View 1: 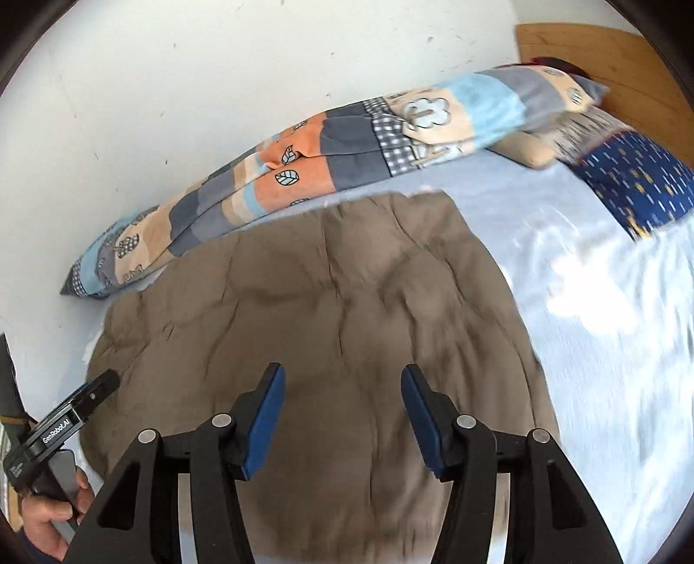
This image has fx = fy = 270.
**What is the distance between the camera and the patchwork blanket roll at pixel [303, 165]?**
53.1 centimetres.

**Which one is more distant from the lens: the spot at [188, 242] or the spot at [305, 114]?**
It would be the spot at [305, 114].

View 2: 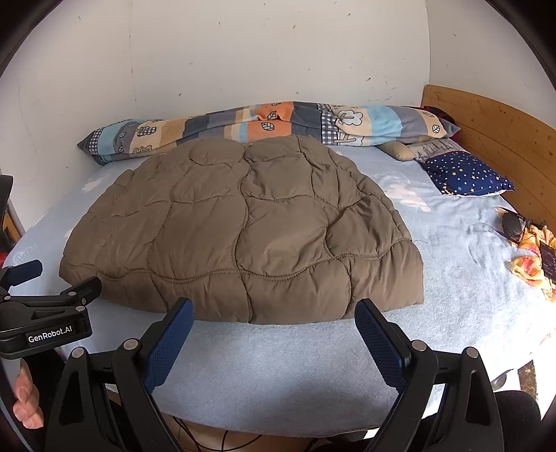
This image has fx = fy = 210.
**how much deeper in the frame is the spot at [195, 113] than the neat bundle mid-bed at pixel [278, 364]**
By about 94.2 centimetres.

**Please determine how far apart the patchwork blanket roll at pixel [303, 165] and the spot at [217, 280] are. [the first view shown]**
roughly 41.3 centimetres

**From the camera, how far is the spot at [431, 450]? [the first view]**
Somewhere near 6.9 centimetres.

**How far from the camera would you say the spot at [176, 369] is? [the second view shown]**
I'd say 19.1 centimetres.

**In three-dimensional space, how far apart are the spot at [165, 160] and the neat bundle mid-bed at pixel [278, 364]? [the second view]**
I get 38.9 centimetres.

